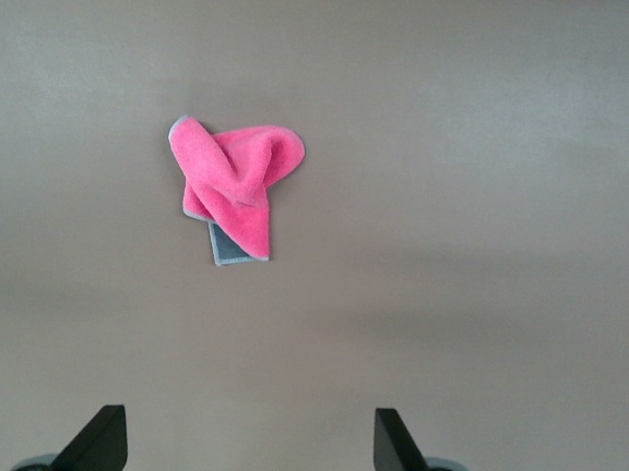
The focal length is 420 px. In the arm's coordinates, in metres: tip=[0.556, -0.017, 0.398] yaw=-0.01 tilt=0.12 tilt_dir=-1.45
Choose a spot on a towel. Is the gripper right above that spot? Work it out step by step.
Towel: pixel (229, 168)
Where the gripper would land: (265, 240)
Offset right in the image: about -0.038 m
Offset up in the image: about 0.091 m
Image right, in the arm's axes = (cos(yaw), sin(yaw)) = (cos(-0.01), sin(-0.01)) = (1.000, -0.010)
Image up, in the arm's axes = (-sin(yaw), cos(yaw)) = (0.010, 1.000)
Move = offset right * image right + offset up * image up = -0.038 * (1.000, -0.010) + 0.091 * (0.010, 1.000) = (-0.037, 0.091) m
New position = tip + move = (0.556, -0.017) + (-0.037, 0.091) = (0.519, 0.074) m
Length of the move = sqrt((-0.037)^2 + 0.091^2) = 0.098 m
Lined up (within 0.02 m)? 0.098 >= 0.02, so no
